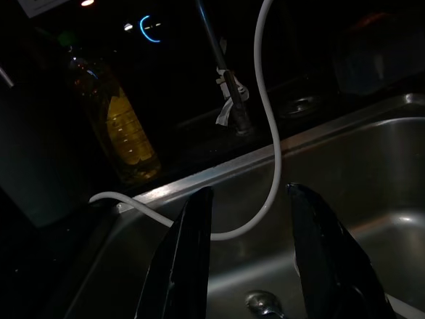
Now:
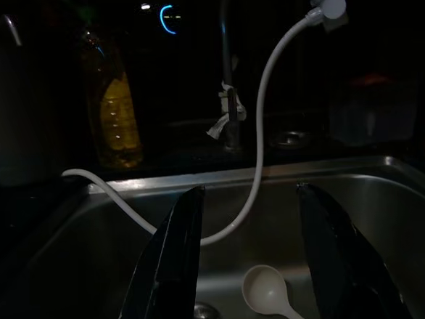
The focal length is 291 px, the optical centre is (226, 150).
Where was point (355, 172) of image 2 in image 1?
[376, 120]
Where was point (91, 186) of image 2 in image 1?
[119, 205]
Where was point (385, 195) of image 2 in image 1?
[415, 133]
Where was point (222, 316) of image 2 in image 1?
[279, 299]
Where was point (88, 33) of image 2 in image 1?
[74, 58]
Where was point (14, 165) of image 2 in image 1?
[42, 204]
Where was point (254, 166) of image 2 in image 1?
[271, 143]
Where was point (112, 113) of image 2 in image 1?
[120, 129]
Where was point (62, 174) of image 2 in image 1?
[89, 201]
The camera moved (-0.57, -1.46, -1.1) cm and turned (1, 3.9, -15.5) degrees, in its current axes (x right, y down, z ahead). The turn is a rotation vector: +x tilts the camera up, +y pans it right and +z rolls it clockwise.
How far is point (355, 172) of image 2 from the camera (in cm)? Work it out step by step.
Match in image 1: (376, 120)
Lens distortion: small
With the camera's turn undone = (376, 120) rotated by (-1, -3.9, 15.5) degrees = (354, 163)
Shift in y = 163 − 172 = -9 px, too small to triangulate
Estimated depth ≈ 46.4 cm
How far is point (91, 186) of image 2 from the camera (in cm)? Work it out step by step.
Match in image 1: (119, 205)
Lens distortion: small
With the camera's turn undone = (119, 205) rotated by (-1, -3.9, 15.5) degrees = (84, 178)
Shift in y = 178 − 186 = -8 px, too small to triangulate
Estimated depth ≈ 48.3 cm
